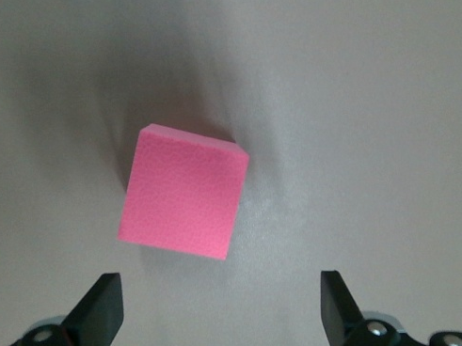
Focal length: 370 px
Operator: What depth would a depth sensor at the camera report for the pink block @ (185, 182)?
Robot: The depth is 19.1cm.
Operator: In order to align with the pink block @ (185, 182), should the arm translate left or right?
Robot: That's left.
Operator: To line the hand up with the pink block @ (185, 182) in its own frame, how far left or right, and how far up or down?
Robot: You'd move 2.0cm left and 3.7cm up.
